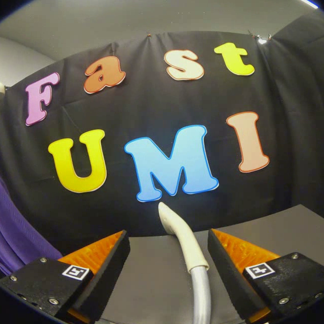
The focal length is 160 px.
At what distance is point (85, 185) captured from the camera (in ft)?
2.30

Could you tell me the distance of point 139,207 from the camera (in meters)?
0.70

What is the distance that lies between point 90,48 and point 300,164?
132.3 cm

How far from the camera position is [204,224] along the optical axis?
684 millimetres

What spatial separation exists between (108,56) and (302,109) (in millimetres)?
1031

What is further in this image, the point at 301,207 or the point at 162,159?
the point at 162,159

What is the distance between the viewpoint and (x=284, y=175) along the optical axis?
0.65m

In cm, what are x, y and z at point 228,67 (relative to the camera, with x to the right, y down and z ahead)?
(32.2, -53.8, 64.5)

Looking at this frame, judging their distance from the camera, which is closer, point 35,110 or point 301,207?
point 301,207

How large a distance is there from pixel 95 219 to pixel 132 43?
107.3cm

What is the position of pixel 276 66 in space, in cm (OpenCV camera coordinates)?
(59.7, -58.5, 56.4)

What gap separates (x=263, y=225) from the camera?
0.31m

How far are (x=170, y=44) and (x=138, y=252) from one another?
3.326ft

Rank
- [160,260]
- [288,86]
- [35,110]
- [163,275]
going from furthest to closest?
1. [35,110]
2. [288,86]
3. [160,260]
4. [163,275]

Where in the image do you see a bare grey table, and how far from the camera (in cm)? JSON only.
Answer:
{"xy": [293, 231], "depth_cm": 24.4}

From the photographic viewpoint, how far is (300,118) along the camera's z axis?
56.0cm

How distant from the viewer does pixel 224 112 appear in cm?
66.4

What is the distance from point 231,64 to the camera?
2.097 ft
